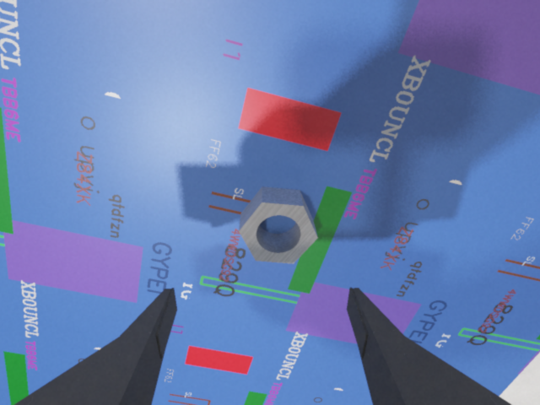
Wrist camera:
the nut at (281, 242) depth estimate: 17 cm
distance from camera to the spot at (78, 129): 15 cm
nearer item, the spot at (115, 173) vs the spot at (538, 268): the spot at (115, 173)
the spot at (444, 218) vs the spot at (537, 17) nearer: the spot at (537, 17)
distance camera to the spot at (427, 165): 16 cm
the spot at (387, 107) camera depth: 15 cm
